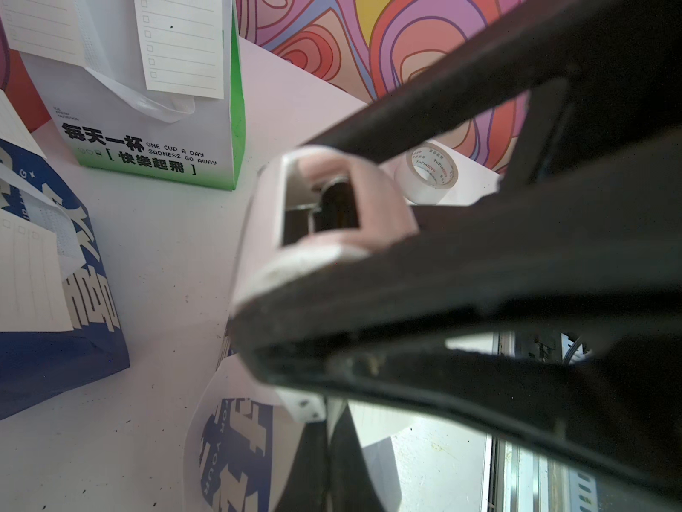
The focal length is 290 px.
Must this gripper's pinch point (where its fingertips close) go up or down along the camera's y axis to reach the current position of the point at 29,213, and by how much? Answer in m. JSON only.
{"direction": "up", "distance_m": 0.079}

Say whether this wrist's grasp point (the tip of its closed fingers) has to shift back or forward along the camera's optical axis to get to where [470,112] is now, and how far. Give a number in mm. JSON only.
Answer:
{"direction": "back", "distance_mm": 36}

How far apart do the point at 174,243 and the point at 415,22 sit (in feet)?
1.74

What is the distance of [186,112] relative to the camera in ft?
0.99

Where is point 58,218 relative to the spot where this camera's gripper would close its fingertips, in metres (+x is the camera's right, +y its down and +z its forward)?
(-0.230, -0.078, 0.127)

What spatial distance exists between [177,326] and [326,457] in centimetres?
31.3

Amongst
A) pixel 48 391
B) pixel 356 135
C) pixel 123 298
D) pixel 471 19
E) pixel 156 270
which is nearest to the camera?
pixel 356 135

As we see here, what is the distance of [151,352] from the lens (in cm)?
30.2

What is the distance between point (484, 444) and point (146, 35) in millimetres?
551

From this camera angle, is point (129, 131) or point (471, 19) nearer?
point (129, 131)

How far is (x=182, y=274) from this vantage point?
346 millimetres

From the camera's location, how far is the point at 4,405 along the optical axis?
0.21m

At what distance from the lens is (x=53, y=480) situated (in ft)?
0.79

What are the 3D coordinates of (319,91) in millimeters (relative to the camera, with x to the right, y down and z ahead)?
(-45, -306, 563)

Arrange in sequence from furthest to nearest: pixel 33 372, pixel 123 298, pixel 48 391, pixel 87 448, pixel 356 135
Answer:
pixel 123 298 > pixel 87 448 > pixel 48 391 > pixel 33 372 > pixel 356 135

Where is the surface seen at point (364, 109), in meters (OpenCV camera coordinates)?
(0.005, -0.029, 0.061)

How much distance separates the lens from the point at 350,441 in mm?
74

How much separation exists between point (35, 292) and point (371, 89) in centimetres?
63.6

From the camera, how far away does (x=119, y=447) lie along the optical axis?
263 millimetres

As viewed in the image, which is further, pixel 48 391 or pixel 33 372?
pixel 48 391

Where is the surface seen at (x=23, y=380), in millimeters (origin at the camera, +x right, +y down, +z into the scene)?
(-227, 83, 191)

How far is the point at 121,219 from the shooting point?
352 mm

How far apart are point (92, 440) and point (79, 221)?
0.20 meters

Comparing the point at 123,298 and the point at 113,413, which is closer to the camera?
the point at 113,413

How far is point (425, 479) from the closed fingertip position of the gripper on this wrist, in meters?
0.32

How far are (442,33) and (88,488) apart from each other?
2.422ft

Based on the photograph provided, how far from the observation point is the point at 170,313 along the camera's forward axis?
0.32m
